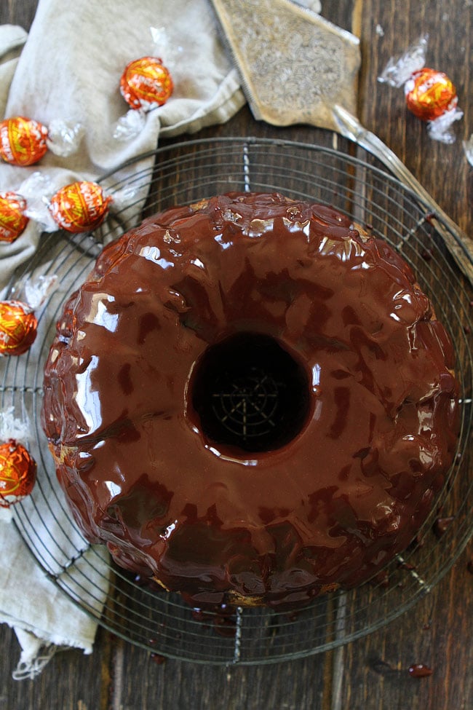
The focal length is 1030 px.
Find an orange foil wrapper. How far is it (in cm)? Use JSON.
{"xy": [79, 206], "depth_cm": 54.5}
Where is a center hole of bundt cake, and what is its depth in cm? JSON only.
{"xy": [249, 394], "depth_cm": 55.8}
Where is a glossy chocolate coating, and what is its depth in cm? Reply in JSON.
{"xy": [235, 487], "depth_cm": 47.2}
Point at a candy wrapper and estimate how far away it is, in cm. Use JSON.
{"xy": [70, 202], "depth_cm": 54.4}
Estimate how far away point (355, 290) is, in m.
0.475
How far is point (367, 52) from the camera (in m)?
0.598
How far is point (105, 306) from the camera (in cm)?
47.6
